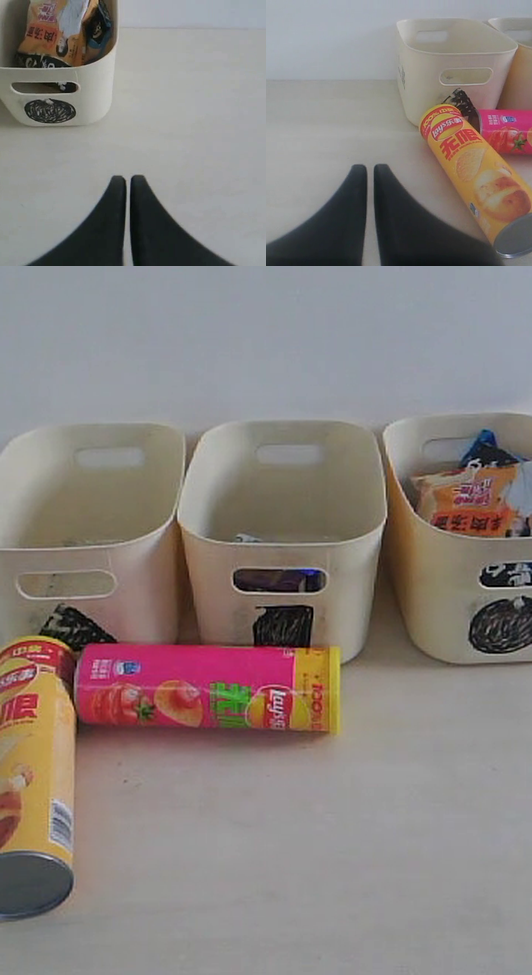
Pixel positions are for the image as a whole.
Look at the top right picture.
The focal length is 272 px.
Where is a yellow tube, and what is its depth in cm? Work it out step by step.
Pixel: (480, 185)
Edges: (460, 194), (506, 163)
Size in the image = √((506 - 460)² + (194 - 163)²) = 55 px
Actual size ≈ 6.4 cm
Distance = focal length · actual size / size in the image = 272 · 6.4 / 55 = 31.7 cm
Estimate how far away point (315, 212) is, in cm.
34.9
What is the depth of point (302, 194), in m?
0.374
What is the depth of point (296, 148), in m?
0.462
